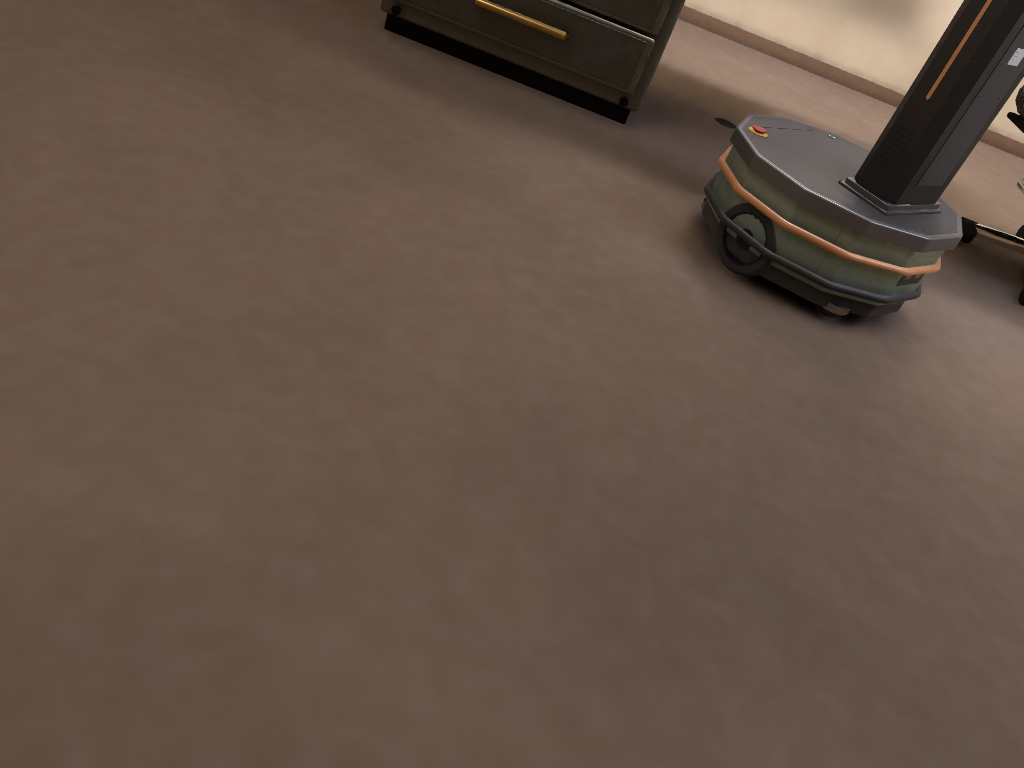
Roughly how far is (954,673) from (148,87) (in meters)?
1.756

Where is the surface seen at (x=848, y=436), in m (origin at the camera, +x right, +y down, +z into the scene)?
(0.614, 0.096, 1.525)

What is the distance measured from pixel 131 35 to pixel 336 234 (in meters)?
0.818

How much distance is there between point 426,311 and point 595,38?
4.214 ft

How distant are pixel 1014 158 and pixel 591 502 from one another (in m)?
3.797

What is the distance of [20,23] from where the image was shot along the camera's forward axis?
172.7 cm

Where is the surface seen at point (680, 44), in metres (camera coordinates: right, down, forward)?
(0.712, -1.435, 3.533)

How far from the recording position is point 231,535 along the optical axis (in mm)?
935

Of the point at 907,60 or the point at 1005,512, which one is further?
the point at 907,60

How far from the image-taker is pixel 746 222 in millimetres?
1860

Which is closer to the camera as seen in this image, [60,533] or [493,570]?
[60,533]

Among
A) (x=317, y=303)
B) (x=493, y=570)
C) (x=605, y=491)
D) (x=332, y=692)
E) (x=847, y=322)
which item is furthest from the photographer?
(x=847, y=322)

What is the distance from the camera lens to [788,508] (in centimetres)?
130.2

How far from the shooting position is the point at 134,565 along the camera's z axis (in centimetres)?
86.8

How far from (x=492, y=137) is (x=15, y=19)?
1049 mm

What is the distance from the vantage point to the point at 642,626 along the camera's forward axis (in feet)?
3.362

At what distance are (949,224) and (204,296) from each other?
157.1 cm

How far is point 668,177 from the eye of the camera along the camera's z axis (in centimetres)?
225.8

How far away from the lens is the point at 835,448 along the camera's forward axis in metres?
1.480

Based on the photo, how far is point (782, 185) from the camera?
176.2 centimetres

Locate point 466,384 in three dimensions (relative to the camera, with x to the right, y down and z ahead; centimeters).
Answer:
(-7.0, 0.1, 128.1)

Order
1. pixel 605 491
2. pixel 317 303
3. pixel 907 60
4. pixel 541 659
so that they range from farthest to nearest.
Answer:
pixel 907 60, pixel 317 303, pixel 605 491, pixel 541 659
